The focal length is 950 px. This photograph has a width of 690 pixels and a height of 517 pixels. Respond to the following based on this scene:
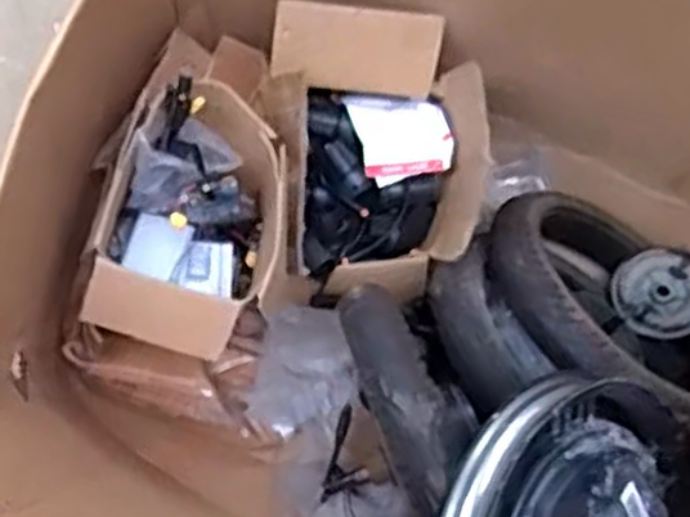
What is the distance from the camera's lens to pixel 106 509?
3.120 ft

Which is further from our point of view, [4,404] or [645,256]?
[645,256]

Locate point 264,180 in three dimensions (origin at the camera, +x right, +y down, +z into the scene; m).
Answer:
(-0.088, -0.085, 1.038)

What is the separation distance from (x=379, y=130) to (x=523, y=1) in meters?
0.232

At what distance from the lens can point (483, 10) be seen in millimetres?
1080

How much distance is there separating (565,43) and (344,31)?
0.250 meters

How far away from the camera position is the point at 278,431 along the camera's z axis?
1.226 m

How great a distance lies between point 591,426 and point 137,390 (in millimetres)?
578

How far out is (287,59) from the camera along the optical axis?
1.141 metres

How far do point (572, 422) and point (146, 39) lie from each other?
2.112ft

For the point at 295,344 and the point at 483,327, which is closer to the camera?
the point at 483,327

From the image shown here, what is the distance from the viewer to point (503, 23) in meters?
1.092

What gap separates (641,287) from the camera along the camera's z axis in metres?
1.266

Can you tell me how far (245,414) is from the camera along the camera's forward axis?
3.990 feet

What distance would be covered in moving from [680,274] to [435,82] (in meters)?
0.411

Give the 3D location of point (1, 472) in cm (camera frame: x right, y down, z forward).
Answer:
(-31.8, 19.9, 85.3)

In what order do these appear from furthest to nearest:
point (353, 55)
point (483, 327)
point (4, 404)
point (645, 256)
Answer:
point (645, 256) > point (353, 55) > point (483, 327) > point (4, 404)

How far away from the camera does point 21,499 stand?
2.770 ft

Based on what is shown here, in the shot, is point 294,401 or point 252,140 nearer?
point 252,140

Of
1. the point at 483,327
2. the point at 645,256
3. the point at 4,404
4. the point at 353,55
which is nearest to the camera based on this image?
the point at 4,404

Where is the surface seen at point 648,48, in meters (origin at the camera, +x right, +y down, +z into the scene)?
(0.321, -0.223, 1.040)

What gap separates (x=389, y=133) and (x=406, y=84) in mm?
62

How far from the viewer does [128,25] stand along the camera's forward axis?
1.033 metres
